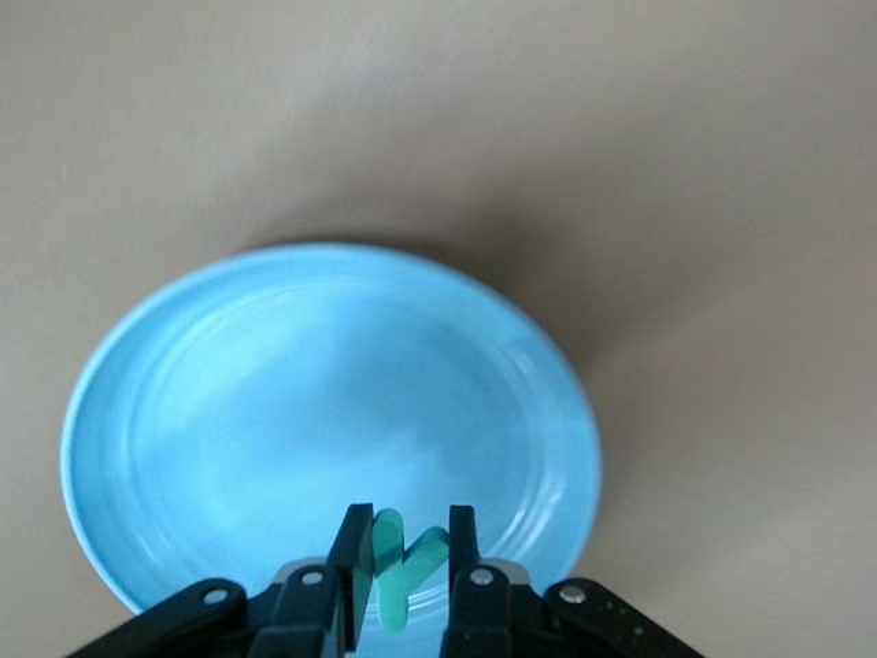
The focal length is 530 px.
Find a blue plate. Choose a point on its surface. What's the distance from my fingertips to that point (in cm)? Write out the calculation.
Where the fingertips would meet: pixel (409, 535), depth ≈ 16.4 cm
Blue plate: pixel (299, 383), depth ≈ 19.8 cm
Ahead = object depth − fingertip depth = 19.8 − 16.4 = 3.4 cm
Right of the fingertips ≈ -4.3 cm
Down from the fingertips ≈ -4.4 cm
Total distance = √(ahead² + right² + down²) = √(3.4² + (-4.3)² + (-4.4)²) = 7.0 cm
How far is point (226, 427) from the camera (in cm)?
20.2
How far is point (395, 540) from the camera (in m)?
0.15
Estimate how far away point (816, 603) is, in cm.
26.4
